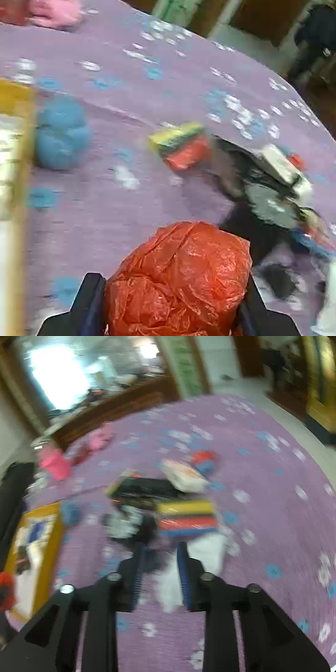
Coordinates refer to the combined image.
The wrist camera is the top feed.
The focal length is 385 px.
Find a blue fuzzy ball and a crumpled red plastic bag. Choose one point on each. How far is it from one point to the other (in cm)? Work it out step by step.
Blue fuzzy ball: pixel (61, 135), depth ~ 30.4 cm
Crumpled red plastic bag: pixel (178, 313), depth ~ 10.1 cm
Gap across the image ~ 11.9 cm
Depth gap = 30.4 - 10.1 = 20.3 cm
Distance = sqrt(gap across the image**2 + depth gap**2) = sqrt(11.9**2 + 20.3**2) = 23.5 cm
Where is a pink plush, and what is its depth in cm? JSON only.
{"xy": [55, 2], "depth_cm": 51.9}
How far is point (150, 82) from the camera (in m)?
0.521
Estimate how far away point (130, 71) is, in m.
0.515
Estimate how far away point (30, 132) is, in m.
0.278
